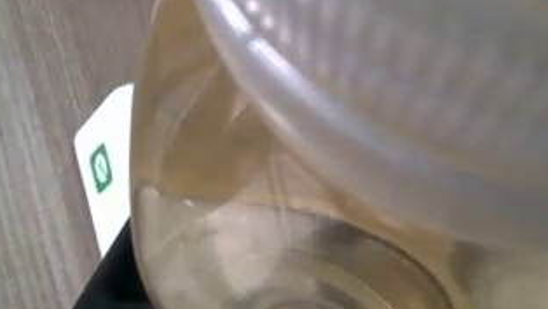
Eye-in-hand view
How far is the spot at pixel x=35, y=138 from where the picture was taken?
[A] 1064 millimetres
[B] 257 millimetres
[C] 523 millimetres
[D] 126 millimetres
B
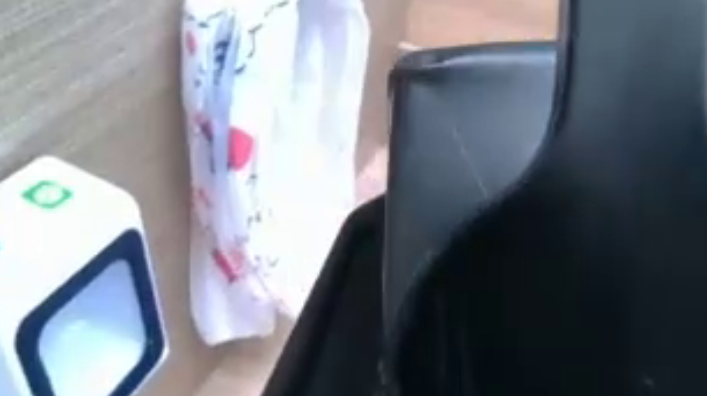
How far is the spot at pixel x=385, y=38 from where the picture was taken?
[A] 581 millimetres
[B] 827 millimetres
B
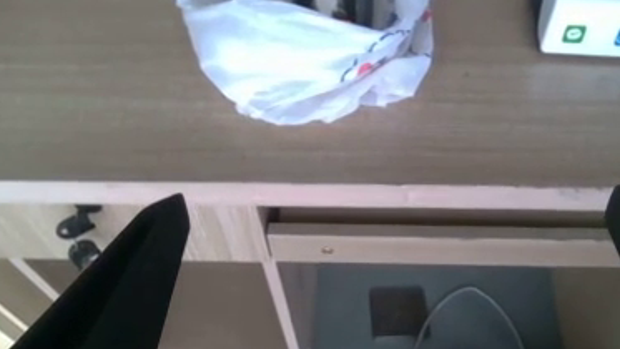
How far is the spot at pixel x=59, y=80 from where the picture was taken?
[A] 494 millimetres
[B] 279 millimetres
A
